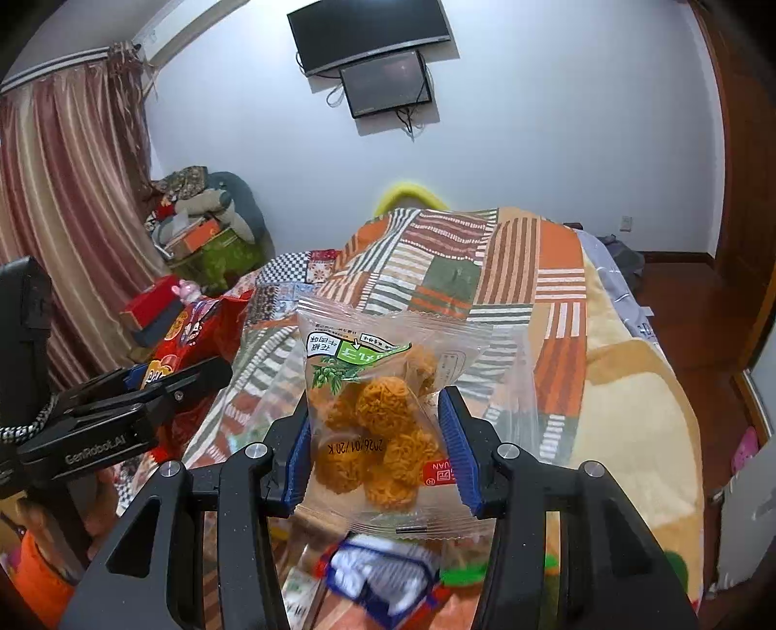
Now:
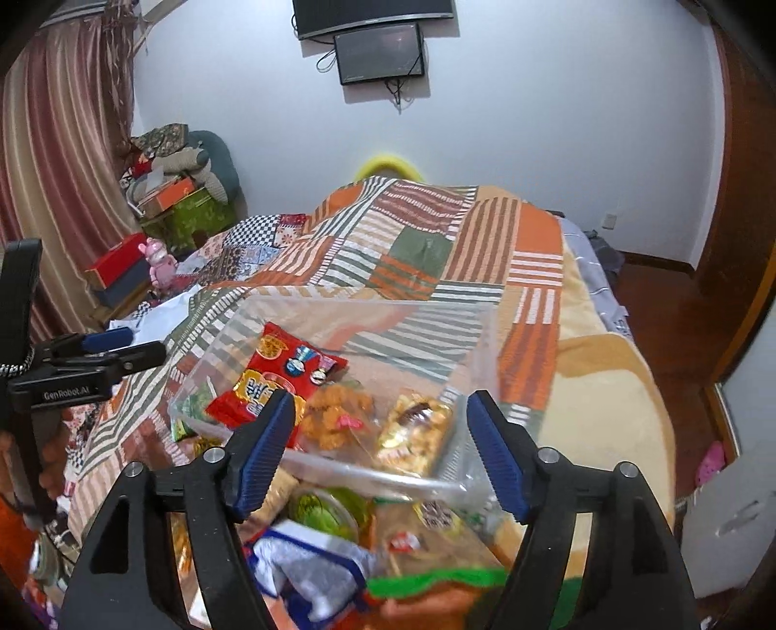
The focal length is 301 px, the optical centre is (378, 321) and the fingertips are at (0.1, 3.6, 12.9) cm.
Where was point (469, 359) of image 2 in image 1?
[507, 378]
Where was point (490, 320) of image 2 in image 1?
[523, 338]
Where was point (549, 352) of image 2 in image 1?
[579, 362]
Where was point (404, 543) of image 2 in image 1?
[467, 539]
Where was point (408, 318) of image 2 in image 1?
[447, 343]
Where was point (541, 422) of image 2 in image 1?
[576, 428]
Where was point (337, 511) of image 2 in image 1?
[405, 520]
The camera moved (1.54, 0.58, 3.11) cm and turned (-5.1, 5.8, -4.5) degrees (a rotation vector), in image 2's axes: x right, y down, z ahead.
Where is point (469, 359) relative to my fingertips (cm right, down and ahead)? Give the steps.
Match in image 1: (507, 378)
Lens distortion: small
With the camera's turn undone = (507, 378) rotated by (5.1, -5.8, 4.5) degrees = (467, 357)
Shift in x = 467 − 469 = -2 px, too small to triangulate
Depth by eye ≈ 28.4 cm
Right of the camera ≈ 8.9 cm
Down from the camera ≈ 3.7 cm
From the fingertips = (right, down, depth) − fingertips = (8.9, 3.7, 28.4) − (0.1, 3.6, 12.9) = (8.8, 0.1, 15.5) cm
Would the fingertips close on that exact spot? no
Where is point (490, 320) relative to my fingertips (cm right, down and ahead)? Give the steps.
Match in image 1: (523, 338)
Lens distortion: small
With the camera's turn undone = (523, 338) rotated by (5.1, -5.8, 4.5) degrees = (486, 321)
Shift in x = 486 − 490 = -4 px, too small to triangulate
Depth by eye ≈ 22.8 cm
Right of the camera ≈ 8.9 cm
Down from the camera ≈ -0.1 cm
From the fingertips = (right, down, depth) − fingertips = (8.9, -0.1, 22.8) − (0.1, 3.6, 12.9) = (8.8, -3.7, 9.9) cm
Would the fingertips close on that exact spot? no
